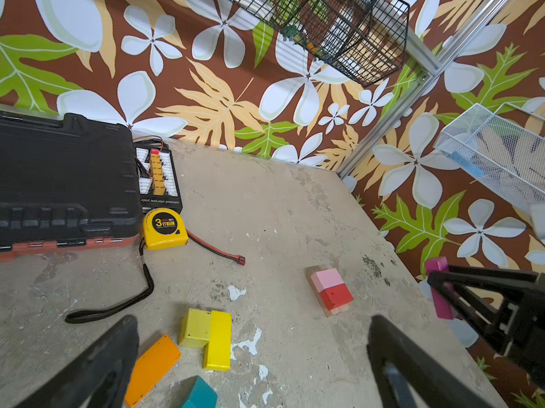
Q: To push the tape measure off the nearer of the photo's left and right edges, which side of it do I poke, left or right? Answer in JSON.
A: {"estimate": "right"}
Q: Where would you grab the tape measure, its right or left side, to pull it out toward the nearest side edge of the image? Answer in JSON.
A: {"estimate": "left"}
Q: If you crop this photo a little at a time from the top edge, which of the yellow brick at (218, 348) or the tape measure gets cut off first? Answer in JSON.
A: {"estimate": "the tape measure"}
